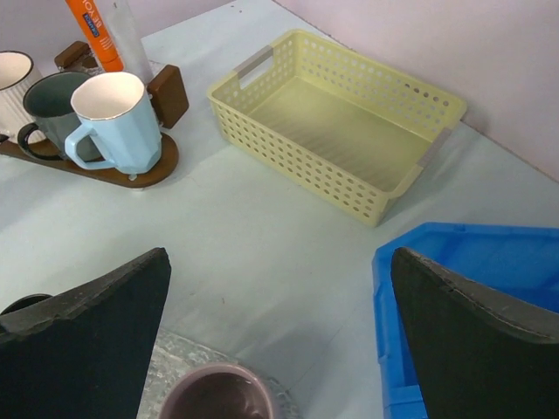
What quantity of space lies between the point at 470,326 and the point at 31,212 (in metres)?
0.561

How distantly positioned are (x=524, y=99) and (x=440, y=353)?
54.6 centimetres

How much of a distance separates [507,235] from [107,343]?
0.363 meters

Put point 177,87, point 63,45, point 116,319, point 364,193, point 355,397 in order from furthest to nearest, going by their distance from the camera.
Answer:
1. point 63,45
2. point 177,87
3. point 364,193
4. point 355,397
5. point 116,319

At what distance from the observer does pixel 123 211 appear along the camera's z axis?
500 millimetres

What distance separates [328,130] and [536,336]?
0.533 meters

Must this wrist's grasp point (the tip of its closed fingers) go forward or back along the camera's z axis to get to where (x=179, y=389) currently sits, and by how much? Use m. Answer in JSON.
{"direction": "forward", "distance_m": 0.150}

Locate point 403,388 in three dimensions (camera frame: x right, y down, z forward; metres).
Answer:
(0.103, 0.150, 0.311)

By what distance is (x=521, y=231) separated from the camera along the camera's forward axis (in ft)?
1.145

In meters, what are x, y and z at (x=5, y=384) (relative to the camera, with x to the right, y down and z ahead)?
(-0.045, 0.029, 0.061)

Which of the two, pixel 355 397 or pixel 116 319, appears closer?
pixel 116 319

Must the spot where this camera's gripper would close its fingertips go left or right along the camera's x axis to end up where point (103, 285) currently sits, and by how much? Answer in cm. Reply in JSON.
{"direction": "left", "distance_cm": 4.7}

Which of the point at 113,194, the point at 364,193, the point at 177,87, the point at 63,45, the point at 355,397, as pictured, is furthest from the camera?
the point at 63,45

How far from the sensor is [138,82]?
0.436m

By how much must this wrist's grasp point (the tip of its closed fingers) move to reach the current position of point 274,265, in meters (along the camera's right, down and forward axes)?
(-0.005, 0.050, 0.303)

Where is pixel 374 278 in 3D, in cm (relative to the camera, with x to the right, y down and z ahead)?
(10.3, 7.6, 40.9)

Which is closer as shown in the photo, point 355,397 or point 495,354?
point 495,354

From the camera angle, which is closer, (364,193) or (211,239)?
(364,193)

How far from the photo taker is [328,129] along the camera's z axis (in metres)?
0.579

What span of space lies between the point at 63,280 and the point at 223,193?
0.727 feet

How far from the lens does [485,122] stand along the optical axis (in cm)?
58.5

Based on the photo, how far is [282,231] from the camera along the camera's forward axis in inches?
18.85

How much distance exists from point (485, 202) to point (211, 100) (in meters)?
0.392

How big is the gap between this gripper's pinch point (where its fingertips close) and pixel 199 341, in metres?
0.294

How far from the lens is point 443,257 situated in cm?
38.7

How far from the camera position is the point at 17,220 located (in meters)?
0.494

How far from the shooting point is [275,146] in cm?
48.7
